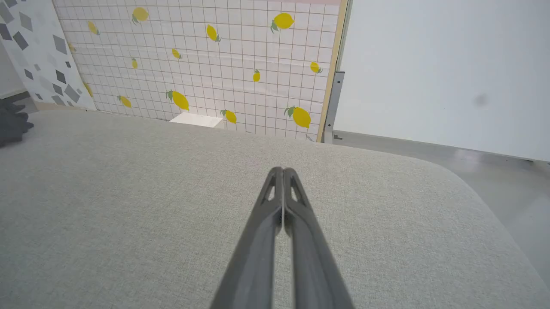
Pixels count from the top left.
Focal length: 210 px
What depth would a depth sensor at the camera report for point [246, 208] in inches? Answer in JSON. -> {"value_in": 10.9}
How much distance separates the camera from point [415, 44] in inches? Answer in JSON. -> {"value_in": 30.7}
How distant is point [230, 89] from point [197, 235] in inches? Answer in JSON. -> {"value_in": 29.3}
